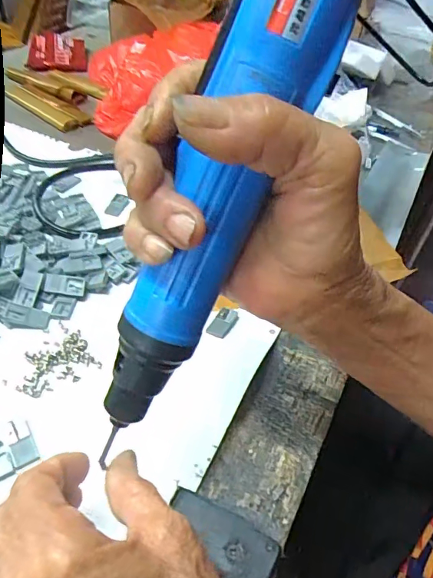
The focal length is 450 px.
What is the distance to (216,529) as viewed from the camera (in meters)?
0.217

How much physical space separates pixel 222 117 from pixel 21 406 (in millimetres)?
214

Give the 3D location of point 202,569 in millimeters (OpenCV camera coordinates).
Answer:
(-5, 102, 162)

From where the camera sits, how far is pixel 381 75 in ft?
2.177

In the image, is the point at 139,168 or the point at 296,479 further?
the point at 296,479

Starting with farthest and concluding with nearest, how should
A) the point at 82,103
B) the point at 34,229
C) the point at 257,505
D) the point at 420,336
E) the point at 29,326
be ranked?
the point at 82,103 > the point at 34,229 > the point at 29,326 > the point at 257,505 > the point at 420,336

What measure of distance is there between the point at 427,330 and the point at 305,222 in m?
0.092

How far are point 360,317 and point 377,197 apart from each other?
1.001 ft

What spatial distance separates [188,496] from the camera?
0.743 feet

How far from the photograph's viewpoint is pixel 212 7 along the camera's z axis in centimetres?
63.9

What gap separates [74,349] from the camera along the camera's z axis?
295mm

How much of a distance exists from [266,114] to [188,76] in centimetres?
4.7

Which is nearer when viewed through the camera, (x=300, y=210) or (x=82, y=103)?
(x=300, y=210)

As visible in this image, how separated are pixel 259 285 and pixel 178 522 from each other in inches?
3.84

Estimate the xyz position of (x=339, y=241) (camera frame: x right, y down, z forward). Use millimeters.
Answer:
(43, -17, 157)

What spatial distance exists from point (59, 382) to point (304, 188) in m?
0.202

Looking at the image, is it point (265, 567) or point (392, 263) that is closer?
point (265, 567)

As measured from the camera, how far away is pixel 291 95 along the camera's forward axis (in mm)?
147

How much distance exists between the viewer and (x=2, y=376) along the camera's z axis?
280 millimetres

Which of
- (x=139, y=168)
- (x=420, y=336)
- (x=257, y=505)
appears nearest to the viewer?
(x=139, y=168)

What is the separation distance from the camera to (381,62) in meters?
0.645

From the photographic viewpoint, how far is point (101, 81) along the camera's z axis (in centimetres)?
60.3

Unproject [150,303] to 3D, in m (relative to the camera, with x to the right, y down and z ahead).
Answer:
(-0.025, 0.005, 0.167)
